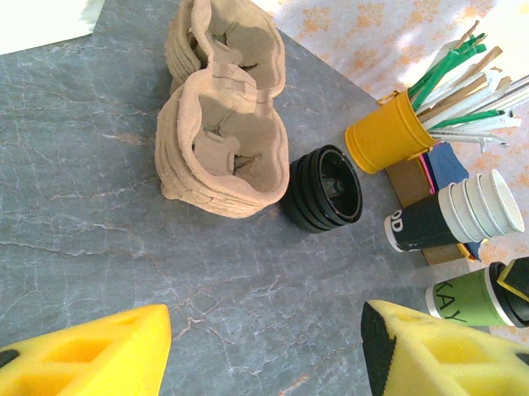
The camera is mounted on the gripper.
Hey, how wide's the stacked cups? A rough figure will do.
8 centimetres
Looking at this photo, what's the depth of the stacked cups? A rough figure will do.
43 centimetres
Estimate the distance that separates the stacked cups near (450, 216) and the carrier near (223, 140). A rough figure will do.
33 centimetres
